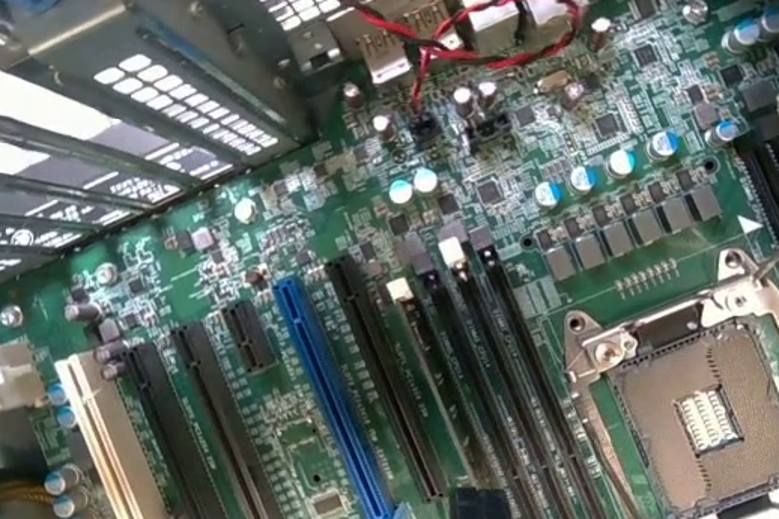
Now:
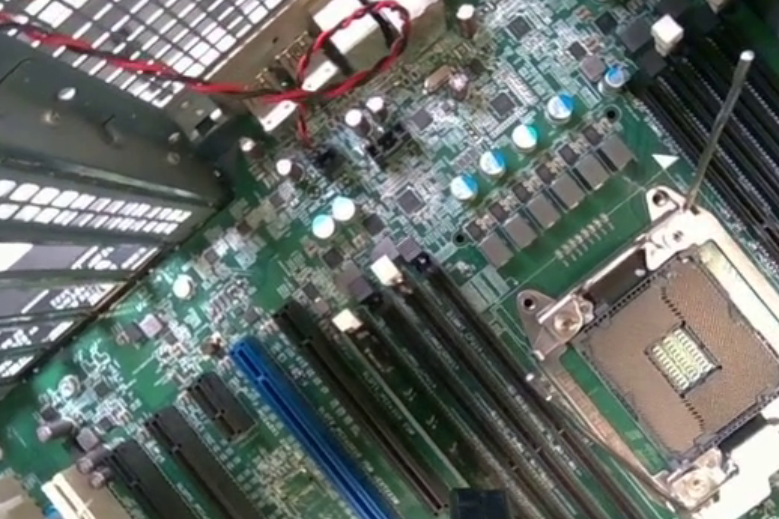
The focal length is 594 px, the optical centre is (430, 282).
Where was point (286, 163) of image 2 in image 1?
[383, 120]
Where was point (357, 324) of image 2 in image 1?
[409, 295]
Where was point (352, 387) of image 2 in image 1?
[383, 354]
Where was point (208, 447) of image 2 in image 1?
[223, 372]
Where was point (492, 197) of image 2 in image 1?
[571, 212]
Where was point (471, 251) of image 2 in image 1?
[535, 258]
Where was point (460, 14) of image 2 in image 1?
[596, 25]
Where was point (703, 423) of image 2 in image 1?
[709, 488]
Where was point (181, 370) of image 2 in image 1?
[218, 290]
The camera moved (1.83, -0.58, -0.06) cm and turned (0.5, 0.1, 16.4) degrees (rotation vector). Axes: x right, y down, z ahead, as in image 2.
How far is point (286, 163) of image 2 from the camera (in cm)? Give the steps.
Same point in image 1: (383, 120)
Lens distortion: small
With the camera's turn undone = (383, 120) rotated by (-0.5, -0.1, -16.4) degrees = (339, 145)
Parallax in x = 339 - 286 = 53 px
Pixels from centre = 339 - 430 = -91 px
Depth = (focal length * move right - pixels from centre * move ahead) / parallax = (594 * 1.83 - (-91) * (-0.06)) / 53 = (1087.02 - 5.46) / 53 = 1081.56 / 53 = 20.4 cm
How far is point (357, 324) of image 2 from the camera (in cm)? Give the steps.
Same point in image 1: (409, 295)
Lens distortion: small
With the camera's turn undone = (409, 295) rotated by (-0.5, -0.1, -16.4) degrees = (413, 306)
Parallax in x = 413 - 357 = 56 px
Pixels from centre = 413 - 430 = -17 px
Depth = (focal length * move right - pixels from centre * move ahead) / parallax = (594 * 1.83 - (-17) * (-0.06)) / 56 = (1087.02 - 1.02) / 56 = 1086 / 56 = 19.4 cm
